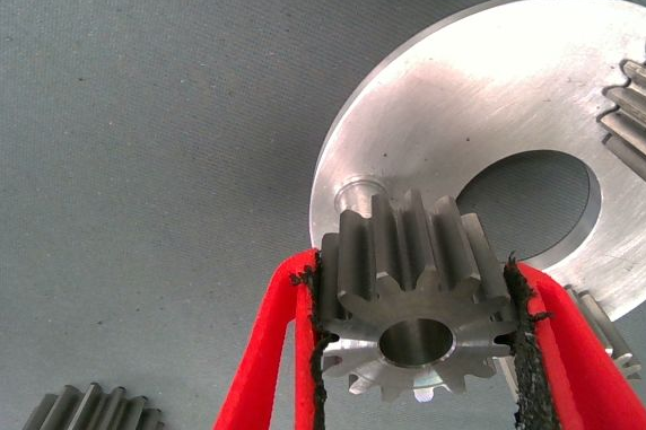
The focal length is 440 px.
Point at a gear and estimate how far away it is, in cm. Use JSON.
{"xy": [415, 303], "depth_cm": 8.1}
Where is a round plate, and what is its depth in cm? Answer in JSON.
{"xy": [505, 79], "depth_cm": 11.9}
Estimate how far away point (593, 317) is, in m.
0.149
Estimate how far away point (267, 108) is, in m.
0.125
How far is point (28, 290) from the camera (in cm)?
14.7
